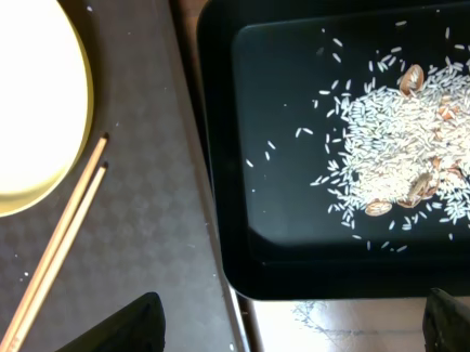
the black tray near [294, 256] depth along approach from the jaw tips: 0.144 m
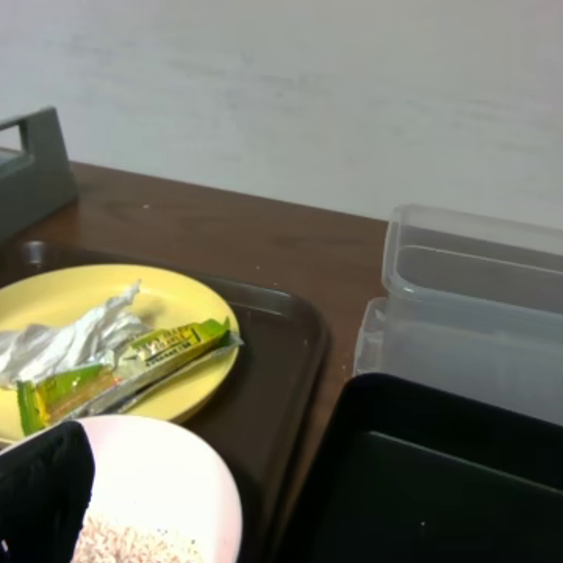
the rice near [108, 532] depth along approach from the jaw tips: 0.089 m
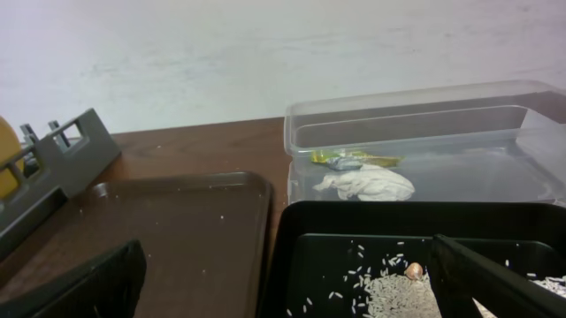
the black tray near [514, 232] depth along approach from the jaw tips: 0.153 m
